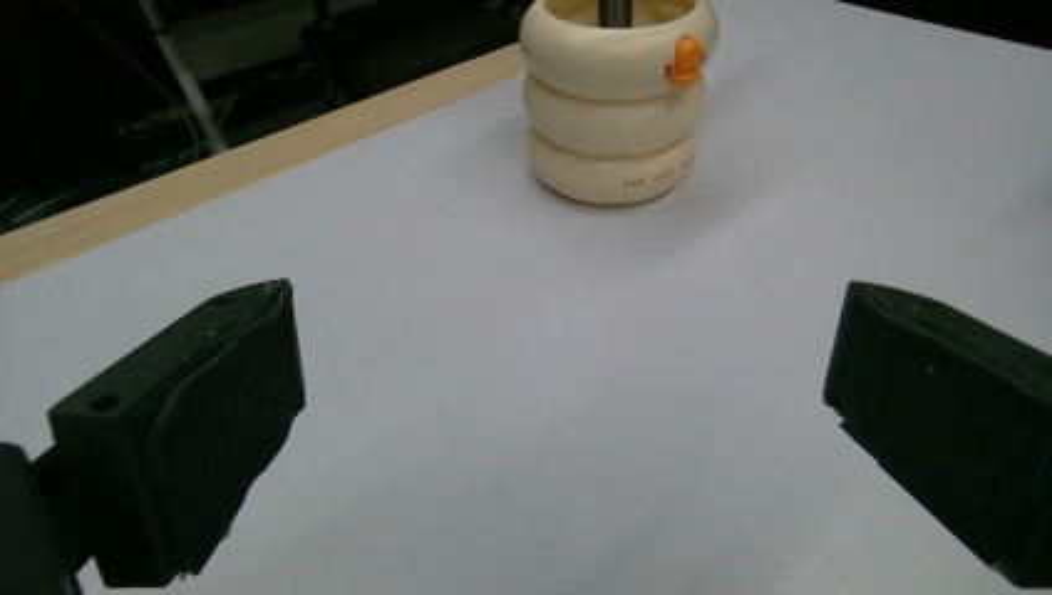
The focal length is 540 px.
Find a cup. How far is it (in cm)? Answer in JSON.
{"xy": [616, 80], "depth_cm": 25.7}
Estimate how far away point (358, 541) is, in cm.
18.9
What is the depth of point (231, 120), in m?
1.730
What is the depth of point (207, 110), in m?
1.403
